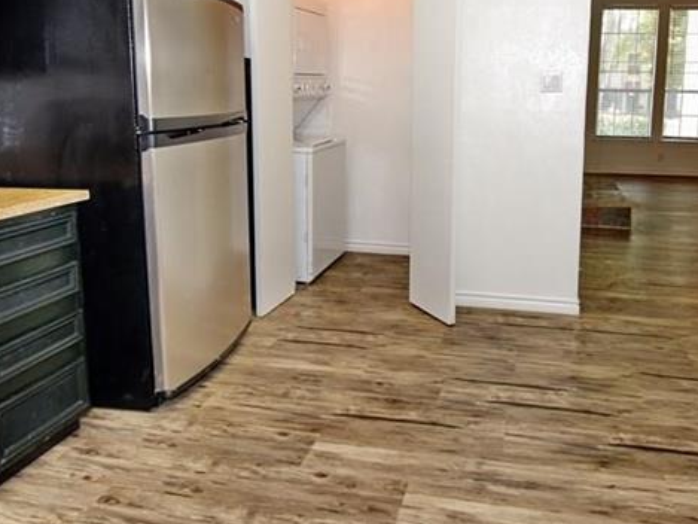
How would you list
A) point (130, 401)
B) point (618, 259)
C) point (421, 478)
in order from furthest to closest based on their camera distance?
point (618, 259) > point (130, 401) > point (421, 478)

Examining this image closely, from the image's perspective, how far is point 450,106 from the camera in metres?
3.28

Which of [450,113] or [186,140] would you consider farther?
[450,113]

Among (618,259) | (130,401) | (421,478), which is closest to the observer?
(421,478)

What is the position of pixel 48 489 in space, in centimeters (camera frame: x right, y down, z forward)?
(-101, 75, 240)

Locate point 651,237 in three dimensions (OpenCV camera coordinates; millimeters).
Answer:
(2855, -238, 5472)

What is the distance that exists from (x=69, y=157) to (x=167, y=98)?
18.1 inches

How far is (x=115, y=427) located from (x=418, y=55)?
94.3 inches

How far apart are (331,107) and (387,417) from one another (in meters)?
2.93

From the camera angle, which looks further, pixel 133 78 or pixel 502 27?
pixel 502 27

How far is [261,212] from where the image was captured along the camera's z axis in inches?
144

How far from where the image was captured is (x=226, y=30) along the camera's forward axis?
290 cm

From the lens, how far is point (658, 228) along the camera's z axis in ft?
19.0

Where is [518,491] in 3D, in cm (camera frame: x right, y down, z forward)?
(61, 79, 223)

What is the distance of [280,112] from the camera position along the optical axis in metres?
3.68

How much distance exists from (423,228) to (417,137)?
0.56 m

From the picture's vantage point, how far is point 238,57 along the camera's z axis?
3.08 meters

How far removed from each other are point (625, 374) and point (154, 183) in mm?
2359

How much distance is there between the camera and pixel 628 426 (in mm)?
2571

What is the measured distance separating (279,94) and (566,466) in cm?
253

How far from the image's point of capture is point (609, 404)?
2742 millimetres

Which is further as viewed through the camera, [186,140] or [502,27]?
[502,27]

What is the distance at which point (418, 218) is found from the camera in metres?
3.73
